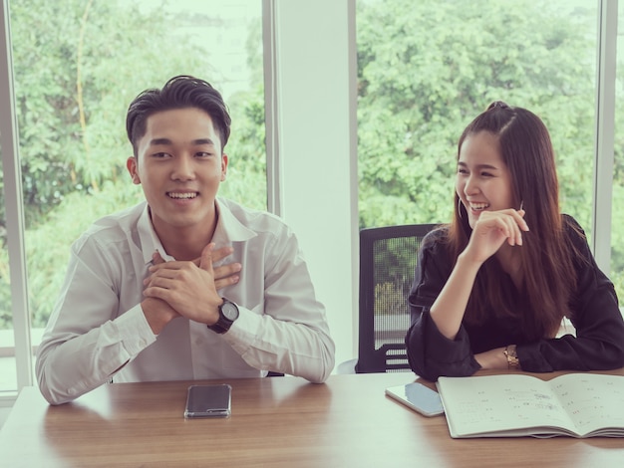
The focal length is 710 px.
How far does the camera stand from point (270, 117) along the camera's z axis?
2.99m

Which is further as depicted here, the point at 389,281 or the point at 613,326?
the point at 389,281

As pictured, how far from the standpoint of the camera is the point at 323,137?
3002 mm

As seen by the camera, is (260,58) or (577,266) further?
(260,58)

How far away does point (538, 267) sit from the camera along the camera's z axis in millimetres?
1820

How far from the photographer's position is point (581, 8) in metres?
3.06

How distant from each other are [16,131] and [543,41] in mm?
2278

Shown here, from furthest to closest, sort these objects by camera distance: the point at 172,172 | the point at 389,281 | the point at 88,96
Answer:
the point at 88,96 → the point at 389,281 → the point at 172,172

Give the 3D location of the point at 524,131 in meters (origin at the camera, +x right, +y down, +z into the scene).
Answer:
(0.54, -0.26, 1.80)

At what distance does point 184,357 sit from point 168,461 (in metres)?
0.60

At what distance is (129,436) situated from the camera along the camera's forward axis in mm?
1326

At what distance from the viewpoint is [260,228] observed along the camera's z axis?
1.88m

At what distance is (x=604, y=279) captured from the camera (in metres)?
1.84

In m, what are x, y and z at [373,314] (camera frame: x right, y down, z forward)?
(0.18, 0.24, 2.08)

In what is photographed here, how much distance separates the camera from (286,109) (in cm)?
299

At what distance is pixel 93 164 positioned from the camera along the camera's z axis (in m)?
3.01

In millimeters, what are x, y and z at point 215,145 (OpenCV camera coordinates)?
(-243, -222, 1785)

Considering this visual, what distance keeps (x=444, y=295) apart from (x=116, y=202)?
1.80m

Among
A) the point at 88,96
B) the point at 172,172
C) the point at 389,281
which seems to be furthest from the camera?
the point at 88,96

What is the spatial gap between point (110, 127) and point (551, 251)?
1.94 meters

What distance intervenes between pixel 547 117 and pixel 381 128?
0.74 meters

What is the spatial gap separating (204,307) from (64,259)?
5.58 feet

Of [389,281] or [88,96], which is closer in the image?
[389,281]
